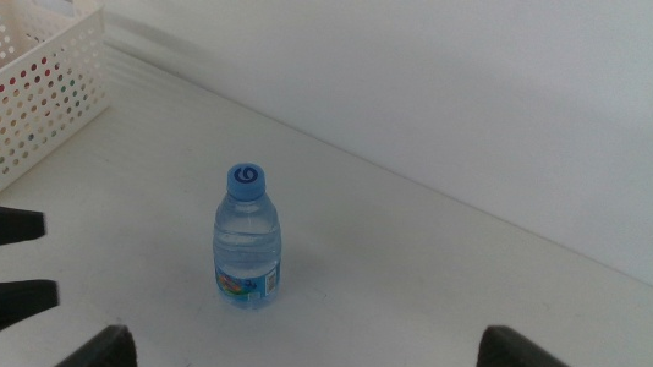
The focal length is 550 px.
The real width of the bottle is roughly 6 cm.
